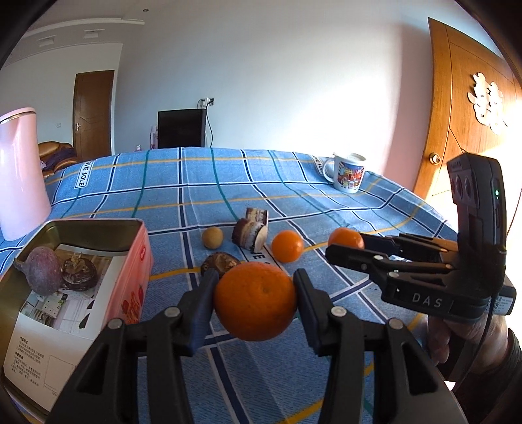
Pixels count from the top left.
I'm about to grab the smaller orange at (287, 243). How wide is it in metres?
=> approx. 0.035 m
Find the distance between the tan round fruit at (212, 236) and the camera. Answer in metres.
=> approx. 0.218 m
Where along the depth axis is the smaller orange at (287, 243), counting from the camera in metres?
=> approx. 0.207 m
